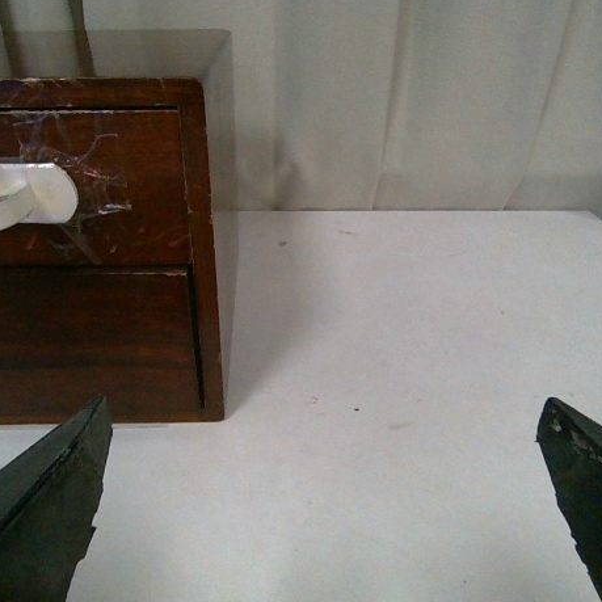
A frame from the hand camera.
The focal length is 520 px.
Lining my fingers up with the drawer at (16, 345) takes a sideways move of 6.1 inches left.
Along the tool axis, the drawer at (16, 345) sits beyond the tool tip by 6.6 inches.
